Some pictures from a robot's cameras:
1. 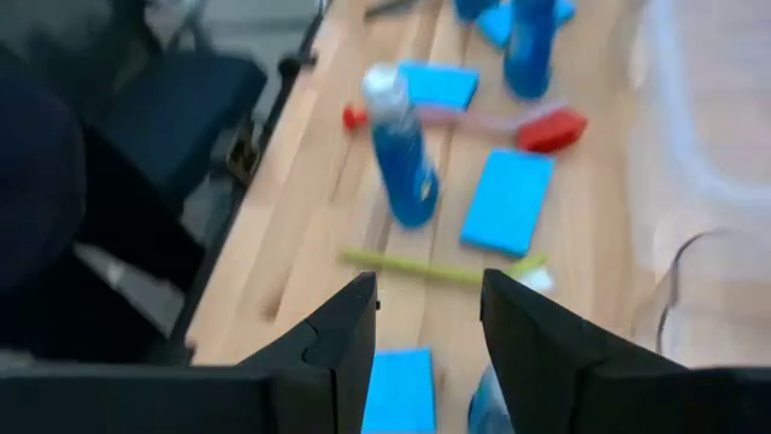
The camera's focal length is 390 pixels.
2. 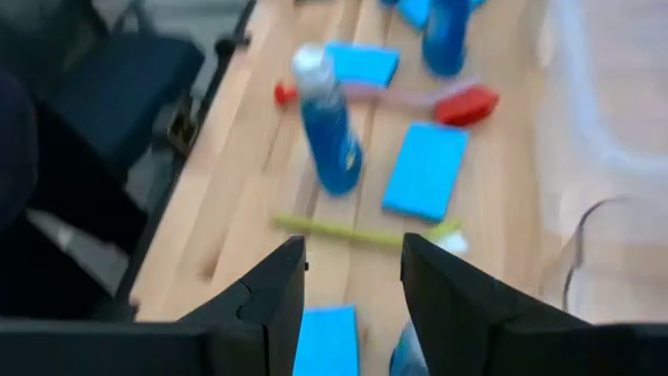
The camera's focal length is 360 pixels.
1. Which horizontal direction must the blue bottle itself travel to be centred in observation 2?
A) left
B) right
A
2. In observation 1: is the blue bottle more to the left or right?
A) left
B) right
B
